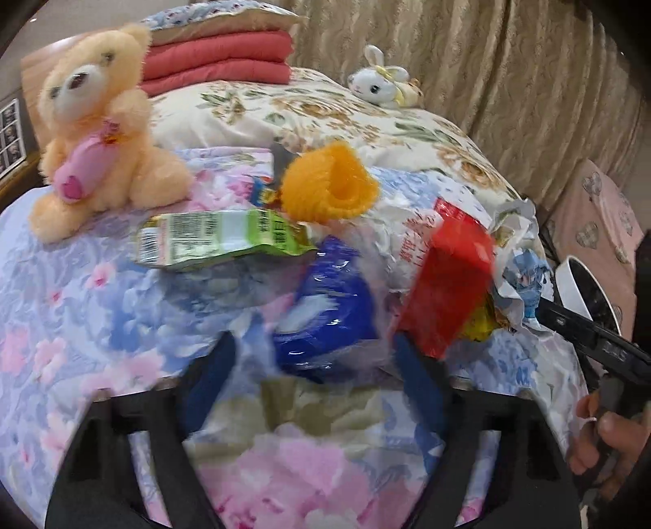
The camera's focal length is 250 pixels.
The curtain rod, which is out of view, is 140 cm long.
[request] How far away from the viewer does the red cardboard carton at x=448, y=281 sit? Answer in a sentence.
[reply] From where the picture was taken, the red cardboard carton at x=448, y=281 is about 95 mm away.
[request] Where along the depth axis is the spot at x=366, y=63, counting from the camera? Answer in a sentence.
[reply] The photo places the spot at x=366, y=63 at a depth of 1009 mm.
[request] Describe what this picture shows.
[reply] A black gripper reaches over a flowery bed scattered with wrappers, a red box and a yellow-orange fuzzy item, with stuffed toys and folded bedding behind them.
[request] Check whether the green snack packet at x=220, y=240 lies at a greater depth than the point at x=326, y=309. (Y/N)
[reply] Y
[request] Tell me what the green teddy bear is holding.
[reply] The bear is tan, not green; it holds a pink heart-like object.
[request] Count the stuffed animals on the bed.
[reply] Two
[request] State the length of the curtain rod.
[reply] 140 cm
